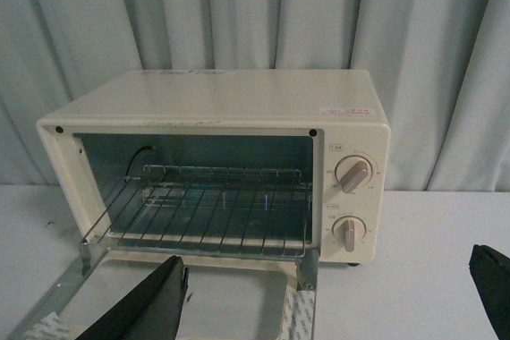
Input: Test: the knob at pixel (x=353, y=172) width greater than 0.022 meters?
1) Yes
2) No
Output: 1
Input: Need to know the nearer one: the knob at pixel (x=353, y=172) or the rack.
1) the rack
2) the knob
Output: 2
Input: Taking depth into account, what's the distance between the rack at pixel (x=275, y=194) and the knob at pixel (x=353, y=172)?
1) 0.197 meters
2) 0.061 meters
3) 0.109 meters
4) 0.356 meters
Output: 1
